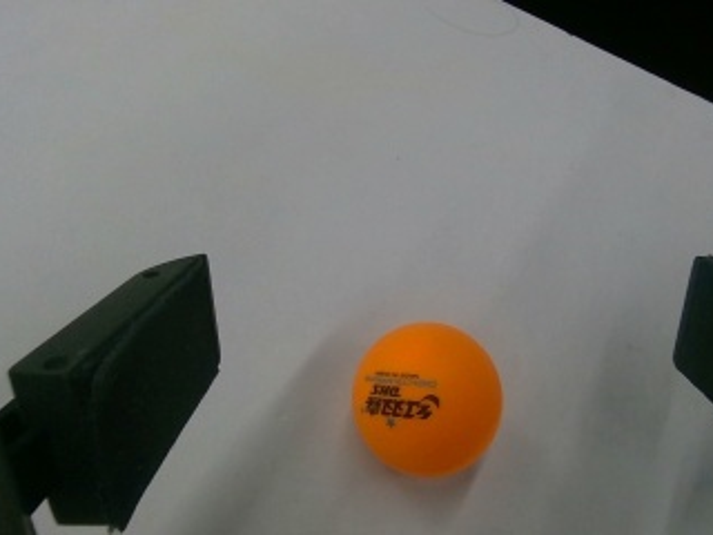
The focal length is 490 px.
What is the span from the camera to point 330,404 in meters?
0.146

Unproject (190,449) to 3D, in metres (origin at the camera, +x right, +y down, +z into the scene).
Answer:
(-0.045, 0.050, 0.136)

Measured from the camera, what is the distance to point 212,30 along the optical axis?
0.756 ft

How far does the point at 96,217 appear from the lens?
17.0cm

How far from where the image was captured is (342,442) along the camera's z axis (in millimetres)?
141

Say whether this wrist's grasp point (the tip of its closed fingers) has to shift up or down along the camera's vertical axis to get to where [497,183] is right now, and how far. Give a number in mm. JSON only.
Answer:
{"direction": "up", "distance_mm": 37}

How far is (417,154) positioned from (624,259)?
0.095 m

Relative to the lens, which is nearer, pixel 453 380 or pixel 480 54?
pixel 453 380

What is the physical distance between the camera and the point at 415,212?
0.616ft

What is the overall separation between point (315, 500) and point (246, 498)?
0.72 inches

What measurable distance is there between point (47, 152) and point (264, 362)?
4.45 inches

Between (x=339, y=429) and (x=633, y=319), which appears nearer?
(x=339, y=429)

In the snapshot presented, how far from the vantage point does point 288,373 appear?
14.9 cm

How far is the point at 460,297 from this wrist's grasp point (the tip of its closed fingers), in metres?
0.063

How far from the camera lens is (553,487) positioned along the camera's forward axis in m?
0.140

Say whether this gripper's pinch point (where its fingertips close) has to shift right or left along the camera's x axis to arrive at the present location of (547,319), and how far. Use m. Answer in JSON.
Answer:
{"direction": "right", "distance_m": 0.050}

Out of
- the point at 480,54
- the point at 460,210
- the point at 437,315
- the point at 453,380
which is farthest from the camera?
the point at 480,54

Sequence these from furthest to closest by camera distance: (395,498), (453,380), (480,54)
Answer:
(480,54) > (395,498) > (453,380)

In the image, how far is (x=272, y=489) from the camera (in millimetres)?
132

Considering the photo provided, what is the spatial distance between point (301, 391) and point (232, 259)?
5.1 centimetres

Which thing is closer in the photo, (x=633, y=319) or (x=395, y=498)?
(x=395, y=498)

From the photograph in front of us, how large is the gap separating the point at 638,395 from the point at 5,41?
0.281 m

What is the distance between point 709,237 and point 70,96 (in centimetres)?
27.2

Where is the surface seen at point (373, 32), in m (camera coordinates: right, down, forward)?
(0.009, -0.120, 0.245)

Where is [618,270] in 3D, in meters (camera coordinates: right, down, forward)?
(0.104, 0.001, 0.185)

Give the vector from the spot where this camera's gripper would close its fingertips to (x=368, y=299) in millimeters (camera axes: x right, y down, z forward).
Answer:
(-14, 9, 55)

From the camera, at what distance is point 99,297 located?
6.13 inches
